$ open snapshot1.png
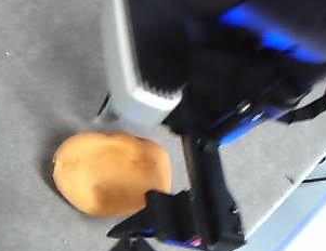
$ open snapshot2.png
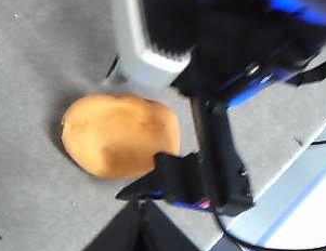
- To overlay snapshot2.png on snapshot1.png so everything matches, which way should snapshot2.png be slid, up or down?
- down
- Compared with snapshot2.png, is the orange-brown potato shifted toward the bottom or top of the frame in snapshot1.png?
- bottom
